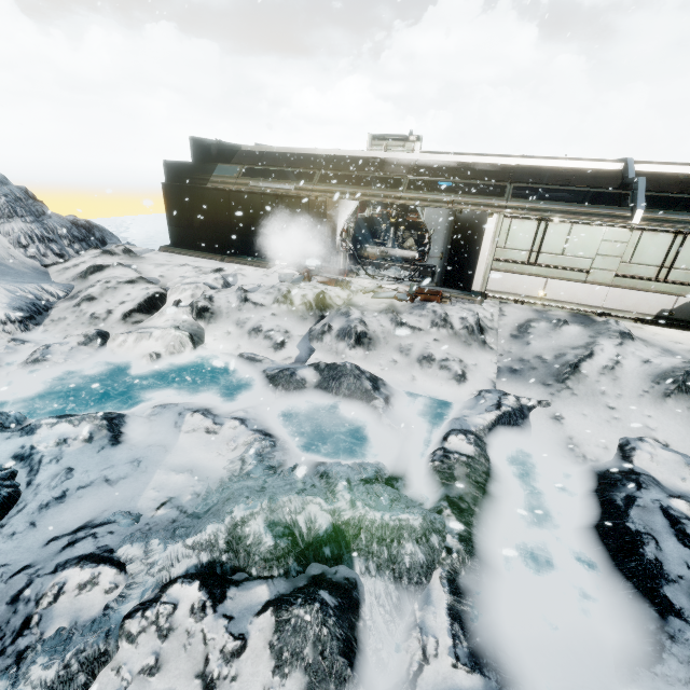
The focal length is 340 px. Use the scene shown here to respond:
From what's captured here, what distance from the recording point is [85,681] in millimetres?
3199

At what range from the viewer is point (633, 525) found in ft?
16.5

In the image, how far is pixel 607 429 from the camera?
733 centimetres

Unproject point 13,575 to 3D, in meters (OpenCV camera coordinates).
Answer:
(-3.89, 2.70, 4.04)

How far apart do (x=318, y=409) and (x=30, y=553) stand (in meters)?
5.00

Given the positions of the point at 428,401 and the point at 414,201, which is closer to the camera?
the point at 428,401

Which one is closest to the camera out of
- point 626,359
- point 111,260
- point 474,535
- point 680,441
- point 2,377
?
point 474,535

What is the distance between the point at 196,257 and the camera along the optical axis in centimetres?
1541

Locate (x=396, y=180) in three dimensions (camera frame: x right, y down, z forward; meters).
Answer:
(2.71, -8.69, 18.23)

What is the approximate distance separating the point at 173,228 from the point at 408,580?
1705 cm

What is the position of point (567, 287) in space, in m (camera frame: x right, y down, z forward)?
(7.40, -1.92, 11.47)

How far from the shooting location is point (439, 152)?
1669 cm

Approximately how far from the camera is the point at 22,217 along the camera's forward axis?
43.5ft

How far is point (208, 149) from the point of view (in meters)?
17.1

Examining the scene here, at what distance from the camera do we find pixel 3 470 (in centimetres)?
534

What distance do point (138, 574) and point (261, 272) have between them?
11.4 meters

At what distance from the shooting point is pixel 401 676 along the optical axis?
3.65 meters

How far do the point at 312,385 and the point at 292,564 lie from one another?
4335 millimetres

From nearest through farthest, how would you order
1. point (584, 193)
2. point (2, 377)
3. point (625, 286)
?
1. point (2, 377)
2. point (625, 286)
3. point (584, 193)

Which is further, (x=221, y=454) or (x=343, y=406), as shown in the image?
(x=343, y=406)

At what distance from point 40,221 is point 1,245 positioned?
6.24ft

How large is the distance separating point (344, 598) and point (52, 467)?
4.97 metres
